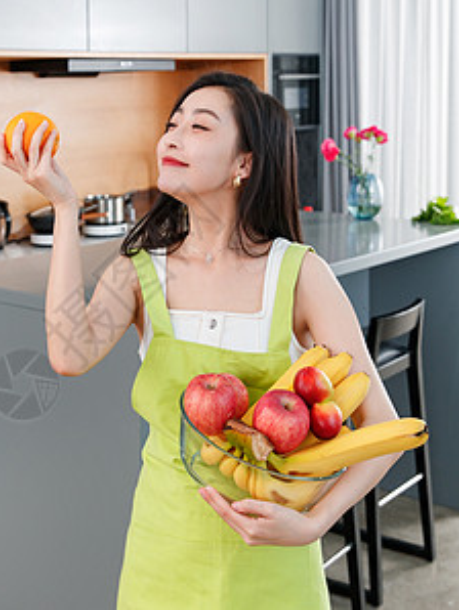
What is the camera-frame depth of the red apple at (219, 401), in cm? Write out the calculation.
Edge pixels: (182, 405), (249, 405)
Physical span parallel to the image plane ≈ 8.6 cm
Apparent span = 249 - 182 = 67 px
Focal length ≈ 1040 px
Depth = focal length × physical span / apparent span = 1040 × 8.6 / 67 = 133.5 cm
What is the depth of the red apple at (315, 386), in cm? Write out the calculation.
Edge pixels: (298, 371), (328, 399)
Physical span parallel to the image plane ≈ 5.2 cm
Apparent span = √((328 - 298)² + (399 - 371)²) = 41 px
Depth = focal length × physical span / apparent span = 1040 × 5.2 / 41 = 131.9 cm
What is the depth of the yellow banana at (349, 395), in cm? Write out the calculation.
Edge pixels: (337, 406), (368, 376)
Physical span parallel to the image plane ≈ 5.7 cm
Apparent span = √((368 - 337)² + (406 - 376)²) = 43 px
Depth = focal length × physical span / apparent span = 1040 × 5.7 / 43 = 137.9 cm
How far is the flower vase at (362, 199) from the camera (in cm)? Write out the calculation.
Edge pixels: (365, 172), (365, 220)
Physical span parallel to the image plane ≈ 16.6 cm
Apparent span = 220 - 172 = 48 px
Depth = focal length × physical span / apparent span = 1040 × 16.6 / 48 = 359.7 cm
